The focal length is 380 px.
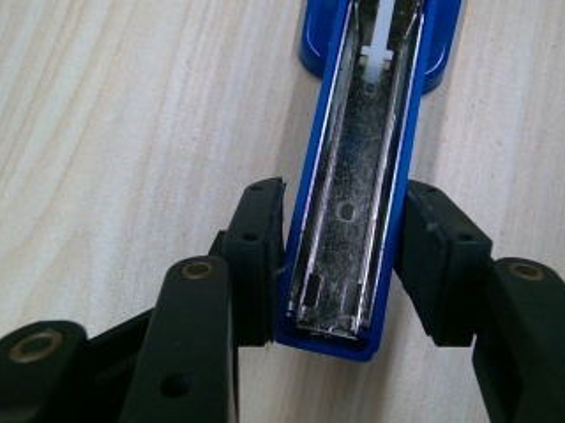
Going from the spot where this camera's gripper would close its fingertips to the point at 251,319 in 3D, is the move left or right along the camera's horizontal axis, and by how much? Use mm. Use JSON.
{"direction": "left", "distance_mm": 25}

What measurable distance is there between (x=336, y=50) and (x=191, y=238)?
7.3 cm

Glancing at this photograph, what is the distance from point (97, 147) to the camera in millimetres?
135

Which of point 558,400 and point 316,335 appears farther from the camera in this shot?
point 316,335

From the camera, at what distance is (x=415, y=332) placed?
0.382 feet

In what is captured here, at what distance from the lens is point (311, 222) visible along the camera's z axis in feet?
0.287

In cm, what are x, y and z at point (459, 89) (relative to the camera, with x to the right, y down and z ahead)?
(6.1, -4.2, 12.7)

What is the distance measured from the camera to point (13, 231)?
133mm

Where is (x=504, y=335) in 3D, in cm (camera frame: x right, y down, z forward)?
(3.8, 2.2, 6.3)

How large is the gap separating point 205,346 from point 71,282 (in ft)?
0.300

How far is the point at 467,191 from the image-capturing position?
121 mm

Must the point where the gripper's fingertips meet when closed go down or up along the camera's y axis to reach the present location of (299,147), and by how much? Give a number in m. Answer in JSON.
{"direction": "up", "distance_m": 0.024}

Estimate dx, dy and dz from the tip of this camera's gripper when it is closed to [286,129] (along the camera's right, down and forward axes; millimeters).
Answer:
(-18, -30, 20)

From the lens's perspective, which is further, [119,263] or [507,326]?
[119,263]

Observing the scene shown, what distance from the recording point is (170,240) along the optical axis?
0.128 m

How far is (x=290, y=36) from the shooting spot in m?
0.135

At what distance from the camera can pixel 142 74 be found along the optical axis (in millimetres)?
138

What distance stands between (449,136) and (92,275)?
0.126m

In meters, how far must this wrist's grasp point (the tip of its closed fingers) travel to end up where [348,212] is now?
0.023

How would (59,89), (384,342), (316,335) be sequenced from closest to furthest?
(316,335)
(384,342)
(59,89)

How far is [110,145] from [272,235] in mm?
82

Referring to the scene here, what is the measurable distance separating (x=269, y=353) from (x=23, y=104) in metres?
0.120

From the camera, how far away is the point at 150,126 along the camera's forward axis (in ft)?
0.442

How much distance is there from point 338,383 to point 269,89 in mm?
99

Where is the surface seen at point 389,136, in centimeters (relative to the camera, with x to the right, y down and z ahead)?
(2.5, -1.7, 8.7)

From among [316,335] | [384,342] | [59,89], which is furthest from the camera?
[59,89]
